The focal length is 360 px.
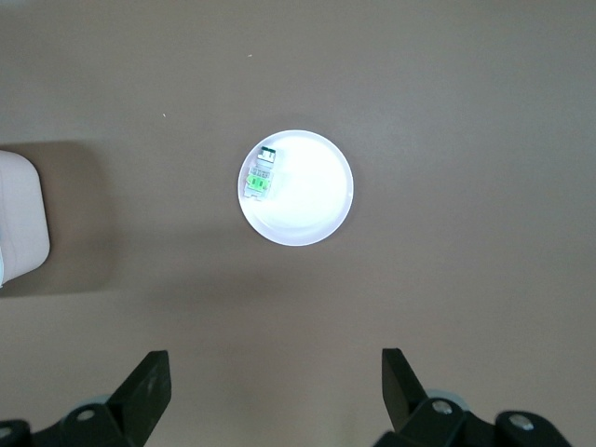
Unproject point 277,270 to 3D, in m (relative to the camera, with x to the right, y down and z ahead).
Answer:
(-0.038, 0.077, 0.610)

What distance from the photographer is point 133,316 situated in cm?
62.6

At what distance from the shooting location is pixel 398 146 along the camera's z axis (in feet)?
1.90

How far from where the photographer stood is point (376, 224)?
23.48 inches

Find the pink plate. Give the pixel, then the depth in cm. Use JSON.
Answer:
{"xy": [320, 200], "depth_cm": 59.1}

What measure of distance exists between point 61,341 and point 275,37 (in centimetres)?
63.6

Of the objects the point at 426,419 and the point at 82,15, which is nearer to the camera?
the point at 426,419

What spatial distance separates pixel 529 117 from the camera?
56.9 cm

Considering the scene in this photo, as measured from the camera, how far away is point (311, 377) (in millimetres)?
633

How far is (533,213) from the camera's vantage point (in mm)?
588

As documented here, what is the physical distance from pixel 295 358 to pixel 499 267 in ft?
1.25

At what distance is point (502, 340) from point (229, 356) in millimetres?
474

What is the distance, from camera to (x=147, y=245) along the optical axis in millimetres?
610

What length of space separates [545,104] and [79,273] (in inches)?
32.26

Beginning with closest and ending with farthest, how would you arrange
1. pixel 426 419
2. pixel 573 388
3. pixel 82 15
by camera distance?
pixel 426 419
pixel 82 15
pixel 573 388

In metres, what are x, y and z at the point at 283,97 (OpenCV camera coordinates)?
(-0.027, -0.204, 0.574)

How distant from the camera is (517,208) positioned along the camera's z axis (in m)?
0.59

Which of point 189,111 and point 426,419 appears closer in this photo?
point 426,419
